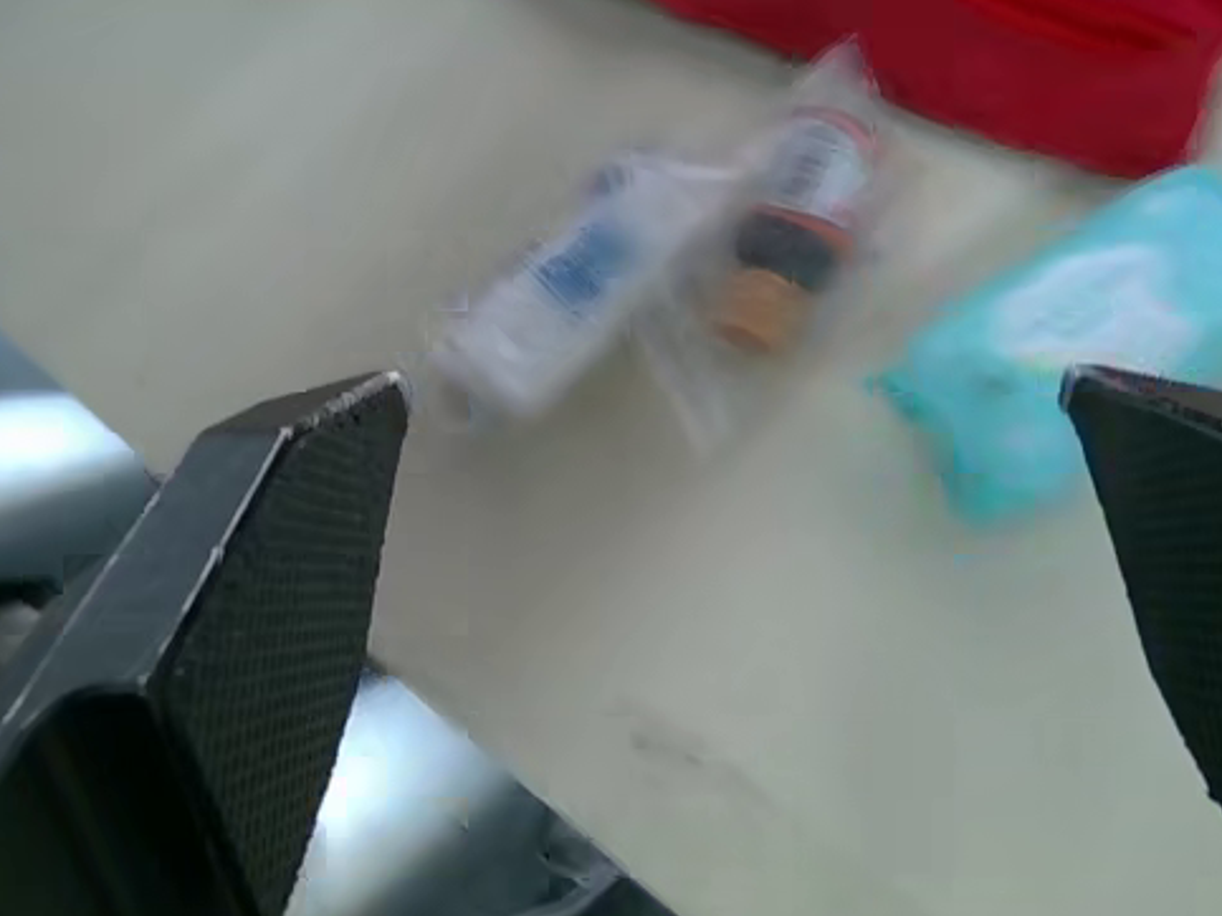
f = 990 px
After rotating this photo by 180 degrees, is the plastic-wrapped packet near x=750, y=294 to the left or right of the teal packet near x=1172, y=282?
Right
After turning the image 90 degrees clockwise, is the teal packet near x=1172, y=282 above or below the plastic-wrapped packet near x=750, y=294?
Below
